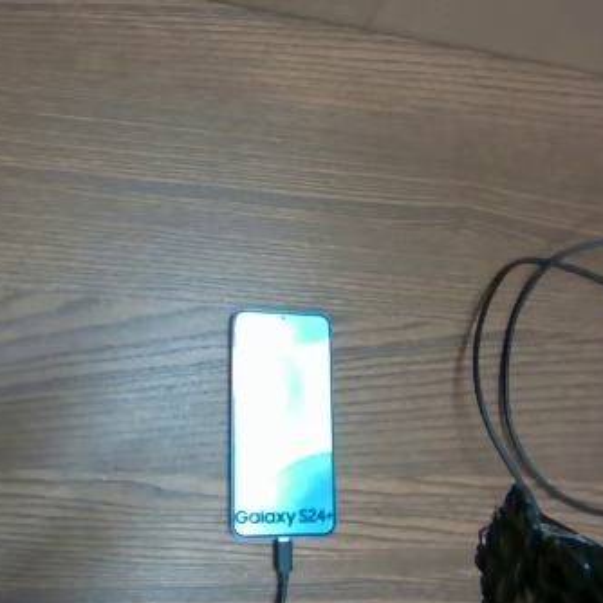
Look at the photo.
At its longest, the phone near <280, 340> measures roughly 6.1 inches.
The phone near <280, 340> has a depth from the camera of 16.8 inches.
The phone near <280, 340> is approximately 2.9 inches in width.
